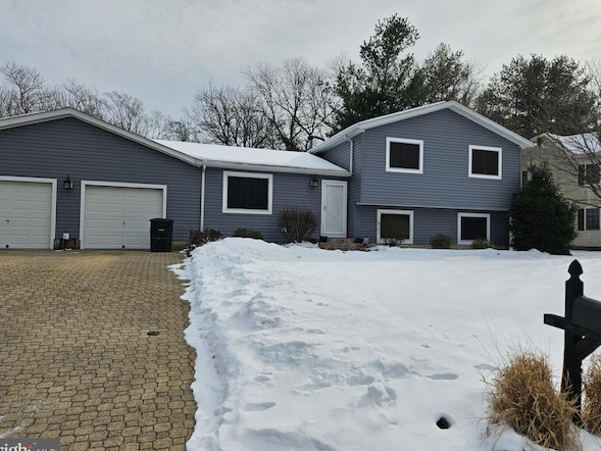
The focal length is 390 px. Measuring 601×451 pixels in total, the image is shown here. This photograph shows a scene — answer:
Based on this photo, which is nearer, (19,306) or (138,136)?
(19,306)

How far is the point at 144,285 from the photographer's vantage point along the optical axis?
22.1 ft

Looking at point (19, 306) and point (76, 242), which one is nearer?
point (19, 306)

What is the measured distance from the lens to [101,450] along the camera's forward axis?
93.7 inches

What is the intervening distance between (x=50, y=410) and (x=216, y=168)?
12.0 meters

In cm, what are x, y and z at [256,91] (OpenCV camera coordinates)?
(-327, -1006, 2936)

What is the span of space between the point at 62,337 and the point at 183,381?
69.2 inches

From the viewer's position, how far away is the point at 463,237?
16.6 meters

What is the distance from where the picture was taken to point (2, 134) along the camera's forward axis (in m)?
12.1

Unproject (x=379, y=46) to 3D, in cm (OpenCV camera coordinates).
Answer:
(513, -1168, 2539)

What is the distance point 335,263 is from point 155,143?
8109mm

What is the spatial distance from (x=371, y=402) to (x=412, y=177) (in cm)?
1370

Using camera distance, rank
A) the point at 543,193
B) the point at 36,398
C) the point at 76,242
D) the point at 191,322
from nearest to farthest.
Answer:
the point at 36,398, the point at 191,322, the point at 76,242, the point at 543,193

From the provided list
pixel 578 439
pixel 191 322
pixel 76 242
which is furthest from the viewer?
pixel 76 242

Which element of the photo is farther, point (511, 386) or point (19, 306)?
point (19, 306)

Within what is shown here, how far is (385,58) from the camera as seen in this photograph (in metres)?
25.4

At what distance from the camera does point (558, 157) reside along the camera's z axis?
2002 centimetres

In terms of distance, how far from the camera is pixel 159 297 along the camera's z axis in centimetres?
598

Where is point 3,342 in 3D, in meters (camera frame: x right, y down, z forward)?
(-2.97, 1.17, 4.01)

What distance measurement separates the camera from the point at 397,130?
1523cm

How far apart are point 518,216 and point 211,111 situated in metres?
22.4

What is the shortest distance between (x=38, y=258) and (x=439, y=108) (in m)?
14.3

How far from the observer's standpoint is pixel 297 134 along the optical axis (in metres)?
28.7
